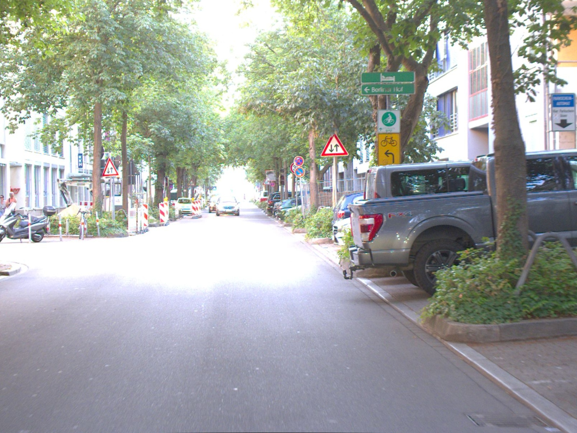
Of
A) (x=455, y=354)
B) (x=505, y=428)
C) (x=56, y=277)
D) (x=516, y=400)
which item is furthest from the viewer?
(x=56, y=277)

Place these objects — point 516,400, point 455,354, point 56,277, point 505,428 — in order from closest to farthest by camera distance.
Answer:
point 505,428 < point 516,400 < point 455,354 < point 56,277

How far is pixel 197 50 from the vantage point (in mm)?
46646

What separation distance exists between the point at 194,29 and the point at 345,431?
1510 inches

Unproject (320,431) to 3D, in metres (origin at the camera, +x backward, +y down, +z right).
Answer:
(-8.12, 1.40, 0.21)

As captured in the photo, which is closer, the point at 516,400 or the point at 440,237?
the point at 516,400

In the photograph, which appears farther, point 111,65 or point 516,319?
point 111,65

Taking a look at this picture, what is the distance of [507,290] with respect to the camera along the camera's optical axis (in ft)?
42.7

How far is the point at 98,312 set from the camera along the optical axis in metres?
15.9

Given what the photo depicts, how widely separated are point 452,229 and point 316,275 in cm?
538

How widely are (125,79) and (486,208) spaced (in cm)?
3424

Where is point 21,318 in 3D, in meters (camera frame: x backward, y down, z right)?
(-15.52, 1.27, -3.36)

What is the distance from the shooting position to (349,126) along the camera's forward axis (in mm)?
38248

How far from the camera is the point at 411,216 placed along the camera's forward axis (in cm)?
1754

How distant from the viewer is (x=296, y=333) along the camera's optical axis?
1343 cm

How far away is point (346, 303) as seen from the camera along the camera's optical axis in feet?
57.0

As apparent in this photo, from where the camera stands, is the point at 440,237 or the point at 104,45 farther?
the point at 104,45

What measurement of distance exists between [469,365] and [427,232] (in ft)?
20.8

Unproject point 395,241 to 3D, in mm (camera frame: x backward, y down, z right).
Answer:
(-17530, 358, 1509)

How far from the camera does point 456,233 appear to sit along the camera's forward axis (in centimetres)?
1781

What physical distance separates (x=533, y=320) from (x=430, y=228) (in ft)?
16.1

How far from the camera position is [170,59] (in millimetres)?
45164

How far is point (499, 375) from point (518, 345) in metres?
1.74
